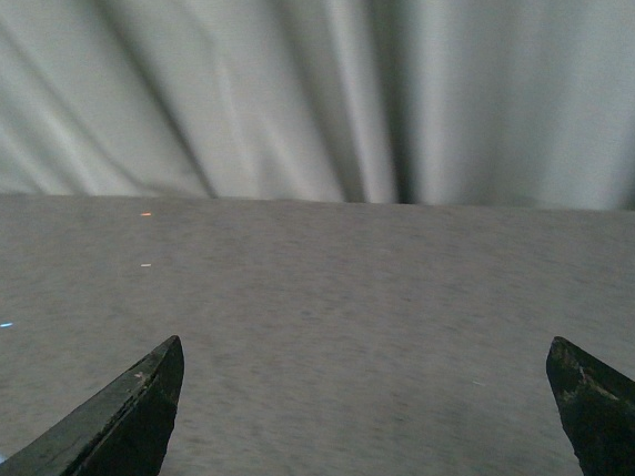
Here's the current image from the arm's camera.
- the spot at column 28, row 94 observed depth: 45.8 centimeters.
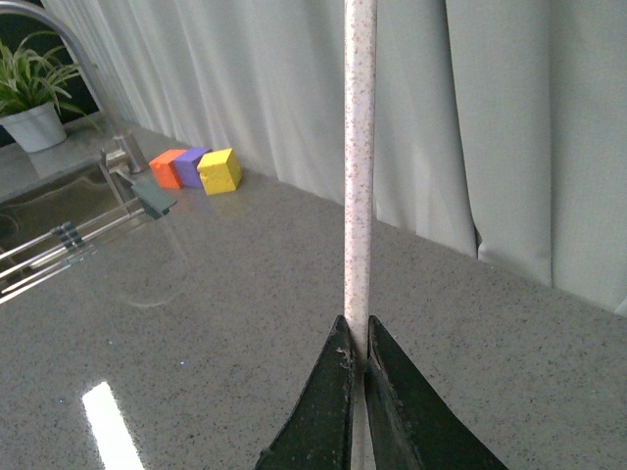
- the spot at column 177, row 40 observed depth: 72.7 centimeters.
